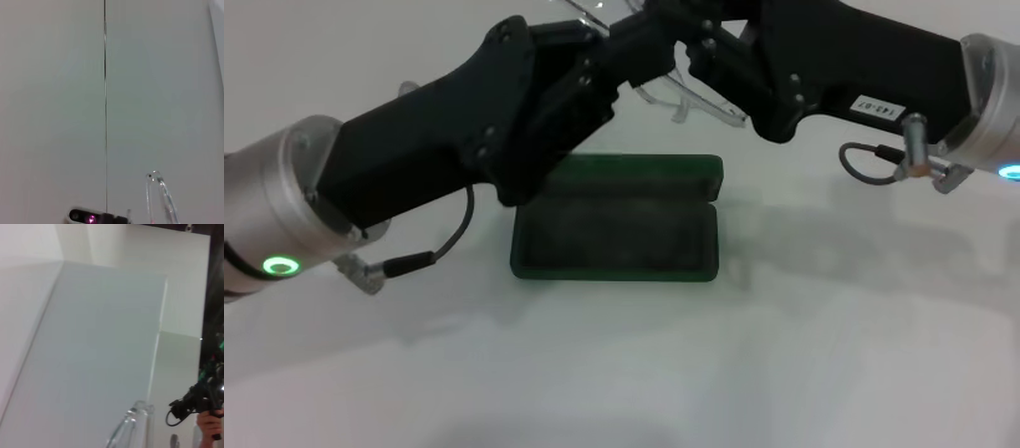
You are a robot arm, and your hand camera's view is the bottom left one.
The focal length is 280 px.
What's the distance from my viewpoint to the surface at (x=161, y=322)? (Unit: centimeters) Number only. 208.2
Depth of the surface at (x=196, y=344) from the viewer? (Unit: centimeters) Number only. 200.3
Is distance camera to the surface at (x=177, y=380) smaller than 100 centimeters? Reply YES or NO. NO
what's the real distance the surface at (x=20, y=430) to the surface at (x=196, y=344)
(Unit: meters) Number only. 1.482
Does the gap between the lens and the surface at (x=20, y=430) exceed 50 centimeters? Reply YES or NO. YES
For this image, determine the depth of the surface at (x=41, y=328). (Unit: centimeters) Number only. 95.2
